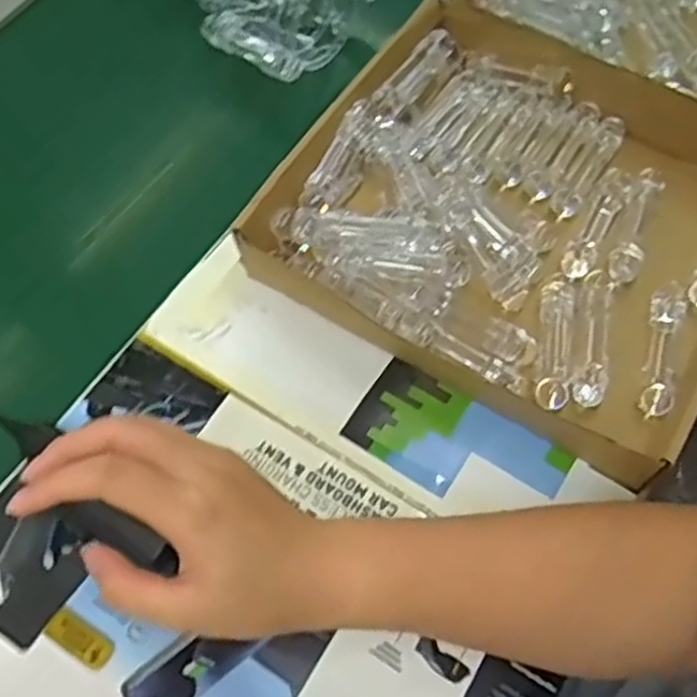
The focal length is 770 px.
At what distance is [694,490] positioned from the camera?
89.7 centimetres

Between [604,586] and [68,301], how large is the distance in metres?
0.72

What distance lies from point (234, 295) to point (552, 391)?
0.23 metres

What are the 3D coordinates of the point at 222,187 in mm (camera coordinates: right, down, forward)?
(-135, -175, 836)

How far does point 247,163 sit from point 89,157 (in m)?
0.18

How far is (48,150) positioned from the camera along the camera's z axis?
2.789ft

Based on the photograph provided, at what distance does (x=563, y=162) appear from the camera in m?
0.61

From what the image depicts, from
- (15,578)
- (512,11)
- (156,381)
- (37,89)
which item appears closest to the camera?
(15,578)

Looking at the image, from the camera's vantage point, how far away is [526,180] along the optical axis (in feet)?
1.85

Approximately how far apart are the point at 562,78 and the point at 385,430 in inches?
12.02

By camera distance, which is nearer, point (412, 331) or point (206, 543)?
point (206, 543)

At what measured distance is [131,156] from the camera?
2.783ft

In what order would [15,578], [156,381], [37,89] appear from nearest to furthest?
1. [15,578]
2. [156,381]
3. [37,89]

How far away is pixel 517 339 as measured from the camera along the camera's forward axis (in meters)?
0.50

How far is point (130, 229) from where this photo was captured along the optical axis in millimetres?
884

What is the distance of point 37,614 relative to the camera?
0.46 m

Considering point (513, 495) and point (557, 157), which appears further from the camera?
point (557, 157)

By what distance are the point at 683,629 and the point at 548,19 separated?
0.44 m

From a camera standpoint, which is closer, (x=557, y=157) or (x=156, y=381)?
(x=156, y=381)

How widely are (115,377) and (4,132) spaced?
1.496ft

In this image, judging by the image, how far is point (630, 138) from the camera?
0.59m

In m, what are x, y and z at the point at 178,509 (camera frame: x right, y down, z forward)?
(-0.071, 0.067, 0.333)

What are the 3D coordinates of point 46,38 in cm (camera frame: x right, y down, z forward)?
(-30.7, -31.8, 79.2)
